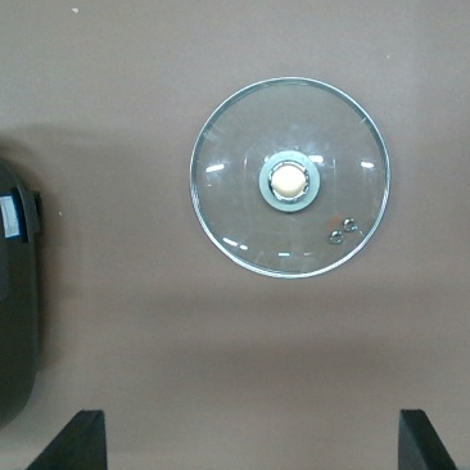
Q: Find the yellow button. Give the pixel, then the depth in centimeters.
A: This photo doesn't show any yellow button.
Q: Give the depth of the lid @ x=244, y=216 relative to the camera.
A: It's about 60.7 cm away.
